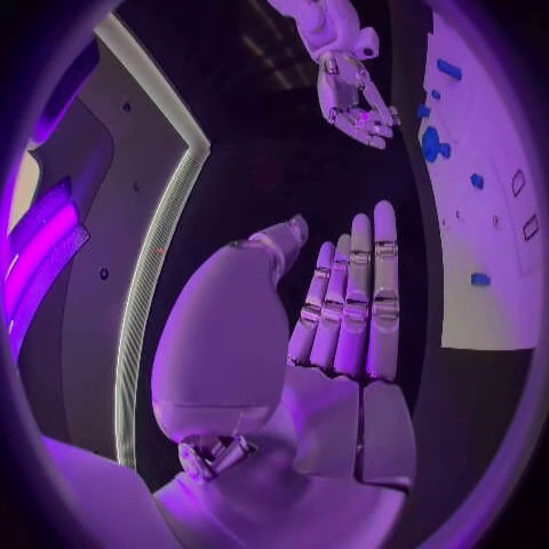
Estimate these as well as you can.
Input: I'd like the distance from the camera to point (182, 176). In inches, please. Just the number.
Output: 47.3
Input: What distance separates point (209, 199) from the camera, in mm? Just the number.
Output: 1074
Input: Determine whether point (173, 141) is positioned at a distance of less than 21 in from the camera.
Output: no
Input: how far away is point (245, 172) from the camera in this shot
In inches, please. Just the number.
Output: 39.9
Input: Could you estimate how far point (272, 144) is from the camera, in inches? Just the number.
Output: 39.0
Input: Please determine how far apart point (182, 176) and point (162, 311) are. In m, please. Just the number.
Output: 1.016
